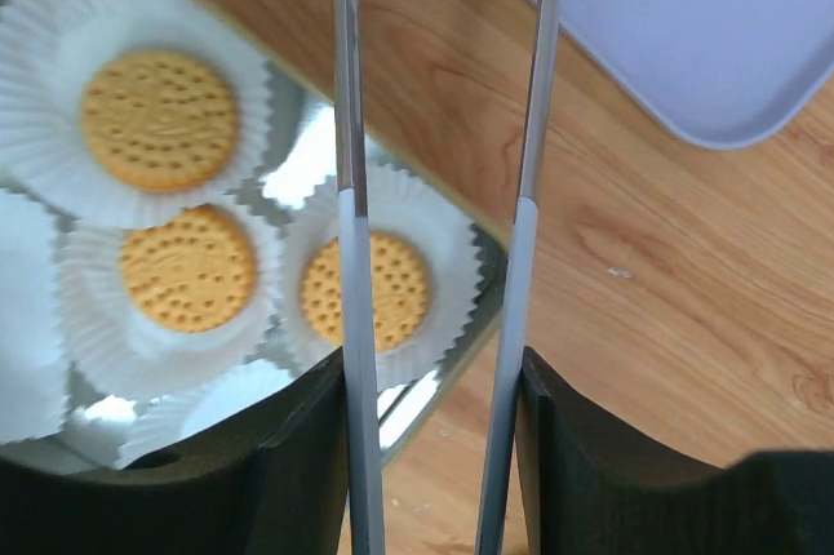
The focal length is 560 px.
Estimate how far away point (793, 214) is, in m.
0.234
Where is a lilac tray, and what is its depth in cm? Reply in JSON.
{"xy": [719, 48], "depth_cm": 21.4}
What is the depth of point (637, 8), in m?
0.209
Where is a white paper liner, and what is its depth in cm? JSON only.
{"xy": [74, 22], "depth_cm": 18.6}
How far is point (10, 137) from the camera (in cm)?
17.8
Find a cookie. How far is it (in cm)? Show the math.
Pixel: (156, 103)
Edge pixels: (159, 50), (159, 192)
Size in the image = 192 − 50 = 142 px
Real size ≈ 4.9 cm
Distance from the camera = focal length × real size ÷ size in the image = 560 × 4.9 ÷ 142 = 19.3 cm
